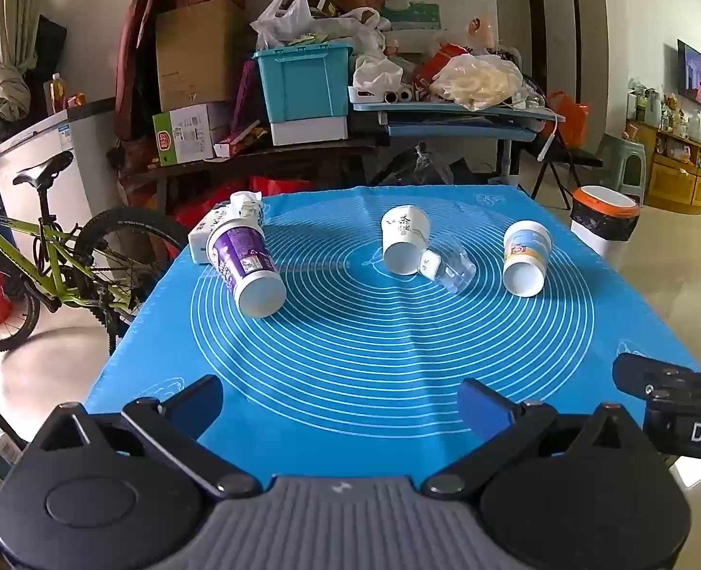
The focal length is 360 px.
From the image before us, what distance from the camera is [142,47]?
2.940ft

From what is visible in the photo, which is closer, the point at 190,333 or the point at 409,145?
the point at 190,333

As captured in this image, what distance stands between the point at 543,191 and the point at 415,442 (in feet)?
6.611

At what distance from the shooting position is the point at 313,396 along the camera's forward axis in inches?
11.10

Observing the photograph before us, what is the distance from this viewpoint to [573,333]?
0.318 metres

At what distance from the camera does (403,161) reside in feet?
3.767

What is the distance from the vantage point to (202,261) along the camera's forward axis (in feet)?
1.582

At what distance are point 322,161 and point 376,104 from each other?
30.9cm

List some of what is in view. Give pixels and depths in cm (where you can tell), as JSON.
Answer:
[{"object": "green bicycle", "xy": [30, 264]}, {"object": "purple cup", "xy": [243, 264], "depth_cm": 36.3}, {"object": "blue mat", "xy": [366, 364], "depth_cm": 30.9}, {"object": "tissue pack", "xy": [220, 220]}, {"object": "clear plastic cup", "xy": [452, 268]}]

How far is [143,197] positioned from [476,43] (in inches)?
57.95

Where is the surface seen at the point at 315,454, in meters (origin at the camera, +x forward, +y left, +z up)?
(0.235, 0.025, -0.120)

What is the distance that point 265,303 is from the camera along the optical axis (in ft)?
1.194

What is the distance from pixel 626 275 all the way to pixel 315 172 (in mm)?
1355

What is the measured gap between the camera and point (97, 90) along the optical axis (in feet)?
3.653

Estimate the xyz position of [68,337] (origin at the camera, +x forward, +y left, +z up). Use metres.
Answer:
(1.043, 1.071, -0.191)

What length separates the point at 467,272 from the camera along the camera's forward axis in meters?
0.377

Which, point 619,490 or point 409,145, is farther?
point 409,145

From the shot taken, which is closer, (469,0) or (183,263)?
(183,263)
